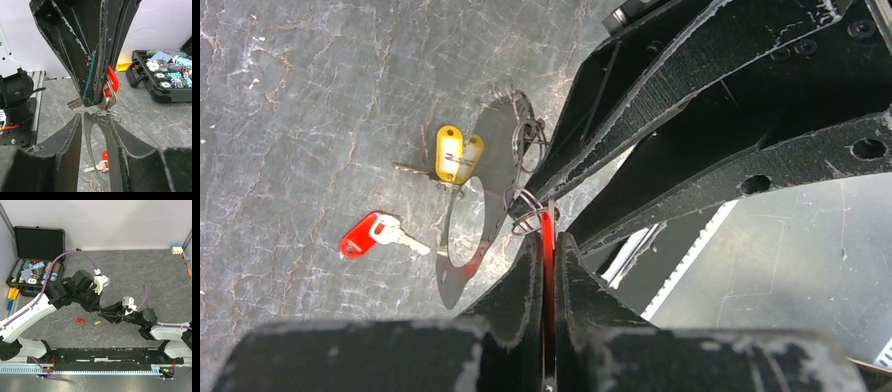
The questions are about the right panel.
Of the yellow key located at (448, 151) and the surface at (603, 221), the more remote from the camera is the yellow key located at (448, 151).
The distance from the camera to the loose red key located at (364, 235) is 358 mm.
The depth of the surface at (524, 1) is 353 mm.
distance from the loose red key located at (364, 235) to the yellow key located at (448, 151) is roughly 101 mm
